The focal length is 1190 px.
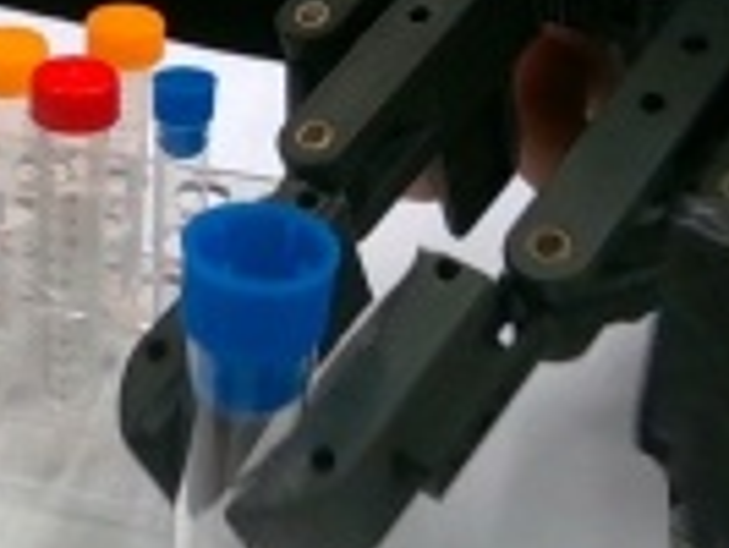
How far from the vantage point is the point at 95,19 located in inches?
12.12

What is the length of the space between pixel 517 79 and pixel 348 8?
4.9cm

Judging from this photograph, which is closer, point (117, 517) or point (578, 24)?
point (578, 24)

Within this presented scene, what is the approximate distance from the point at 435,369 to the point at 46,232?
0.573 ft

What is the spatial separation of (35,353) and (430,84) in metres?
0.168

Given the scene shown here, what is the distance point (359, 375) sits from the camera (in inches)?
5.46

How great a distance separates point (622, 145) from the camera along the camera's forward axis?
153mm

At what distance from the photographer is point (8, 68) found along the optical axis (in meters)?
0.287

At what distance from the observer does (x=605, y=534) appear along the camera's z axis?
0.362 metres

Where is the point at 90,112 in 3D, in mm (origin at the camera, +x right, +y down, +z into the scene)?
(-63, -37, 267)

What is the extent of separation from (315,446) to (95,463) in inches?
8.14

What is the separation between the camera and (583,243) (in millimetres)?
146

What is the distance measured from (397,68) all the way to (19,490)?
20.9cm

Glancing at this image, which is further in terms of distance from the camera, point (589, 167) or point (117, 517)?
point (117, 517)

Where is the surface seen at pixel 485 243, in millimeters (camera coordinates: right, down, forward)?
(43, -12, 469)

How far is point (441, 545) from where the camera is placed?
0.345 meters

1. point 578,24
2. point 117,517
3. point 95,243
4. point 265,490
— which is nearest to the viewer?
point 265,490

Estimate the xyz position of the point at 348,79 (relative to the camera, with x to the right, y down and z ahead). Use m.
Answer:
(-0.003, -0.027, 0.170)

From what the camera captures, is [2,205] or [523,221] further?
[2,205]

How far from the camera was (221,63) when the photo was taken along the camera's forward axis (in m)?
0.549

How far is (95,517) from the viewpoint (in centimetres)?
32.7

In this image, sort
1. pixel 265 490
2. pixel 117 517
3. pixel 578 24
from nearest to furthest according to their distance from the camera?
pixel 265 490 < pixel 578 24 < pixel 117 517

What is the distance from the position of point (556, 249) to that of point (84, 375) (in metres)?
0.189
